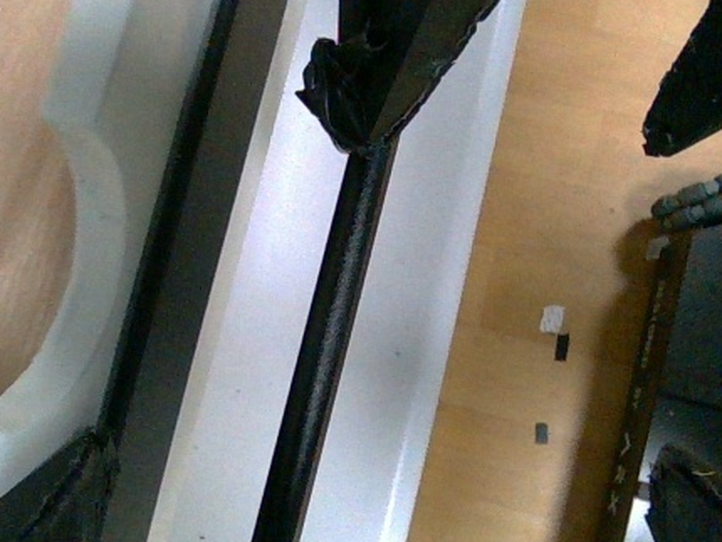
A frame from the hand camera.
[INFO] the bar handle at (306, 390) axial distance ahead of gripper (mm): 15
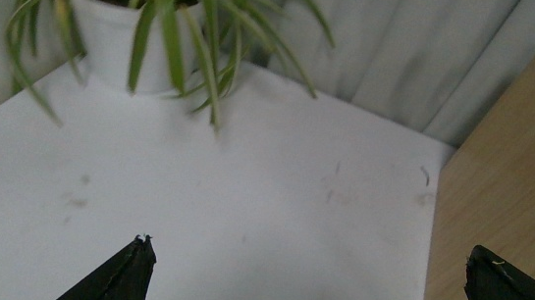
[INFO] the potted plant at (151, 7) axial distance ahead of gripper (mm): 322
